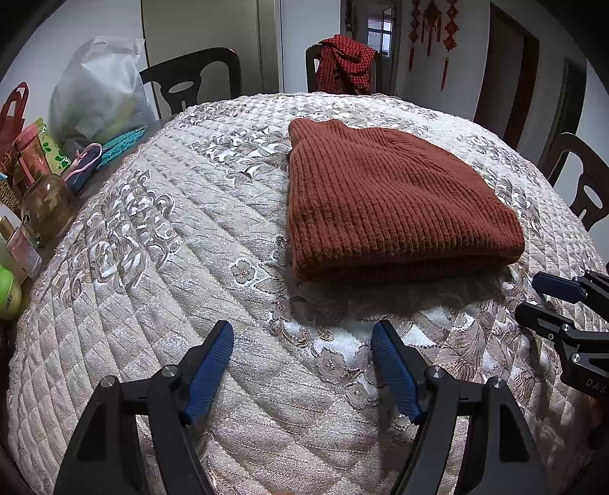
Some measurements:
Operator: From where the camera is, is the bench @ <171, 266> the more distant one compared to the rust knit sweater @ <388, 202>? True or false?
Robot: True
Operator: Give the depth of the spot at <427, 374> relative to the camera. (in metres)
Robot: 0.070 metres
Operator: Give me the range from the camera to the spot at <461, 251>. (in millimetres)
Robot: 118 millimetres
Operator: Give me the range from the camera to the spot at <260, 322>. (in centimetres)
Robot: 12.6 centimetres
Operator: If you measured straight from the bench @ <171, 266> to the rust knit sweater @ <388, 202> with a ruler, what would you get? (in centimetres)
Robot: 14.9 centimetres
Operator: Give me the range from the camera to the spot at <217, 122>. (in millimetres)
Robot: 355 millimetres
